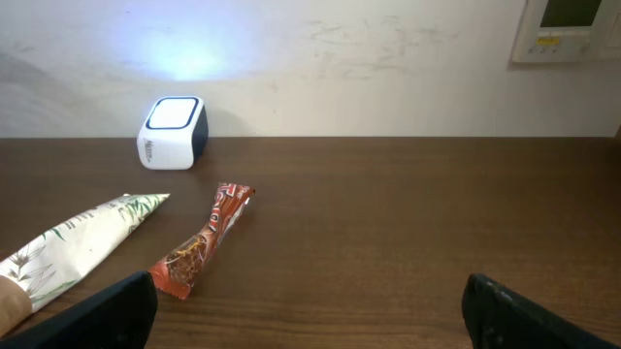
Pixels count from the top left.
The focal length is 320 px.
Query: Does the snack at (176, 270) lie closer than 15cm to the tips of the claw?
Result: no
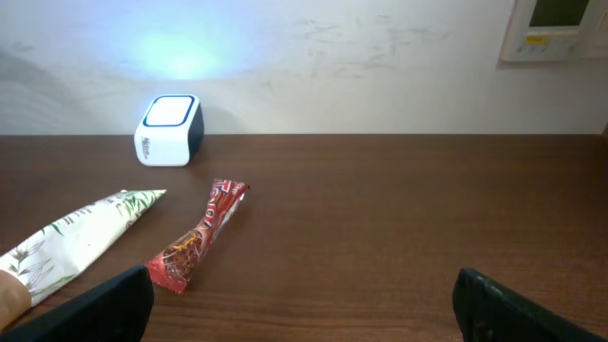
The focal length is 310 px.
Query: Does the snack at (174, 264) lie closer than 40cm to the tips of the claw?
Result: yes
